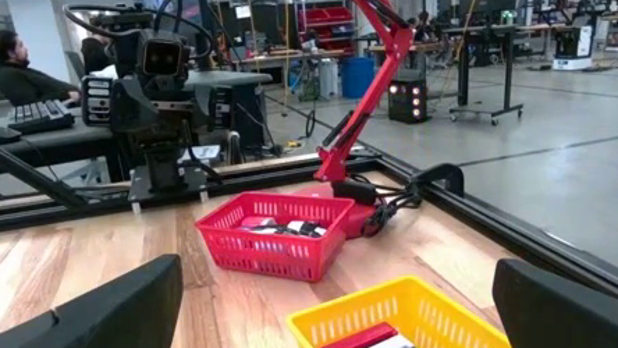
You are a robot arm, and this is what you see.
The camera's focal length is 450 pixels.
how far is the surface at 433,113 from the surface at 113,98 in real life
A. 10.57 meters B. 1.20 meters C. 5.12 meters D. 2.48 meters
C

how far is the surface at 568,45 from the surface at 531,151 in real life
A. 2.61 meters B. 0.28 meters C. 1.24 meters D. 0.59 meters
A

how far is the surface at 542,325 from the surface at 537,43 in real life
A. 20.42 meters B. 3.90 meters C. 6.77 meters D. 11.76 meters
C

